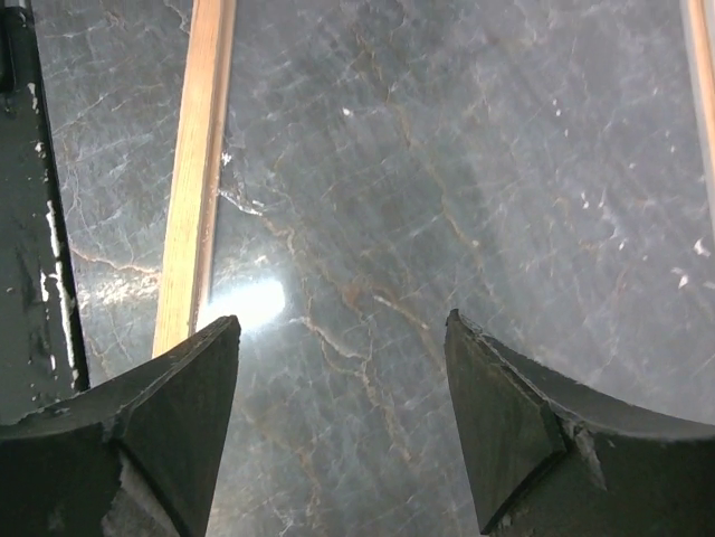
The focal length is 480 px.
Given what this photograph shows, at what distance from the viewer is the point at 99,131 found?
257 millimetres

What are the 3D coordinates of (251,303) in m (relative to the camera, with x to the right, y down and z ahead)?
(-0.055, 0.018, 0.248)

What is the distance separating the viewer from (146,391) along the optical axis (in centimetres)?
8.5

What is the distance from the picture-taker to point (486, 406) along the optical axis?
10.4 cm

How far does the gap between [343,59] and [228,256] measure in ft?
0.45

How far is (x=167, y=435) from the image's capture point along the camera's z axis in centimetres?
8.6

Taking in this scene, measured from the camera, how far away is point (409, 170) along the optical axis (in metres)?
0.28

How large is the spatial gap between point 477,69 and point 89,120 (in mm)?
227

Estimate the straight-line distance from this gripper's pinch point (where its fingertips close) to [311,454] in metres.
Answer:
0.12

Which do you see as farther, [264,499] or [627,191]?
[627,191]

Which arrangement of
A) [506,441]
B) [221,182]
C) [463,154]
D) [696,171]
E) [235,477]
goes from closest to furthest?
[506,441]
[235,477]
[221,182]
[463,154]
[696,171]

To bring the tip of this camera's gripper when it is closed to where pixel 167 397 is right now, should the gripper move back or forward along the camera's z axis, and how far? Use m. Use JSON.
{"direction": "back", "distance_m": 0.063}

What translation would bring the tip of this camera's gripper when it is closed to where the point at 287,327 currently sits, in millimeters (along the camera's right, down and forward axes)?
(-31, 13, 99)

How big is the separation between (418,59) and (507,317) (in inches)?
6.40

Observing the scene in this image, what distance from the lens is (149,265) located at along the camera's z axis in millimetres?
245

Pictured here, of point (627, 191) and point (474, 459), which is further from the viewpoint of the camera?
point (627, 191)

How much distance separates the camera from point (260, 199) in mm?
261

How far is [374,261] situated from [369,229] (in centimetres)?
1.8

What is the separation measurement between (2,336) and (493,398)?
235 millimetres

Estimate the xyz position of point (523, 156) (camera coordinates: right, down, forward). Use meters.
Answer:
(0.099, -0.067, 0.290)

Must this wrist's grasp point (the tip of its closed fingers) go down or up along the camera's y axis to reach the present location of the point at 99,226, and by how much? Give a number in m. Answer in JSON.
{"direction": "up", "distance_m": 0.039}

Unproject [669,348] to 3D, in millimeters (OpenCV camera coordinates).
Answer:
(177, 45, 276)

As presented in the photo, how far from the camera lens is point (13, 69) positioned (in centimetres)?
25.5

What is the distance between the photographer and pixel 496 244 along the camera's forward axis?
0.903 ft

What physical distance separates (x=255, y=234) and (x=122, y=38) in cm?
13.9

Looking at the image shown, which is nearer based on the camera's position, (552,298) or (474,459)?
(474,459)

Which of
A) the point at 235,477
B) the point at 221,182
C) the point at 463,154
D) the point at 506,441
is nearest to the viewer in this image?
the point at 506,441
